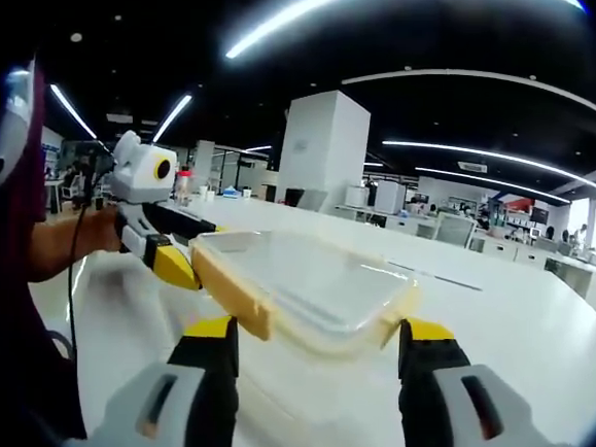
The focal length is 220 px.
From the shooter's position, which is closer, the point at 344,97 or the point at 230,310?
the point at 230,310

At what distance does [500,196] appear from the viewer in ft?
13.806

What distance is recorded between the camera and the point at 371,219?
3.050 meters

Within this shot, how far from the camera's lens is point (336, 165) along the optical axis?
10.618 ft

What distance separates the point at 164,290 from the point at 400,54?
3.041 metres

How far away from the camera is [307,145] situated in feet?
11.115

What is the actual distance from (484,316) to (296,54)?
327.9 cm

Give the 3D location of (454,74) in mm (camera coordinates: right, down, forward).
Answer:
(1921, -1936, 1726)

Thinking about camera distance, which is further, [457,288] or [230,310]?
[457,288]

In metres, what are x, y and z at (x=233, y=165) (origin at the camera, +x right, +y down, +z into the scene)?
(-1.769, -1.563, 5.563)

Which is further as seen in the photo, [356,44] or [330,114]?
[330,114]

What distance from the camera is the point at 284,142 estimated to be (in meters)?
3.776

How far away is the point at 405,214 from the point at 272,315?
2756mm

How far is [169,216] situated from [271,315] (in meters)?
0.218

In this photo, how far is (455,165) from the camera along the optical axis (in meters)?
4.545

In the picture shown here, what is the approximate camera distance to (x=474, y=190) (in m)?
4.485

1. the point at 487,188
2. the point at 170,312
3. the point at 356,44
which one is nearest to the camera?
the point at 170,312

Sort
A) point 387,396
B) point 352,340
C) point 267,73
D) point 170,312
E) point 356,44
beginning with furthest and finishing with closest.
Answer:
point 267,73
point 356,44
point 170,312
point 387,396
point 352,340

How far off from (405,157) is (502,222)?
3111mm

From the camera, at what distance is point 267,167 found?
4303 mm

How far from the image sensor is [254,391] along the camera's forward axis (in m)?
0.122

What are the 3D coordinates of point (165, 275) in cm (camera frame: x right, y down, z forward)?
(-12.4, 4.7, 17.0)

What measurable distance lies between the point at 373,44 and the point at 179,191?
2.616 meters
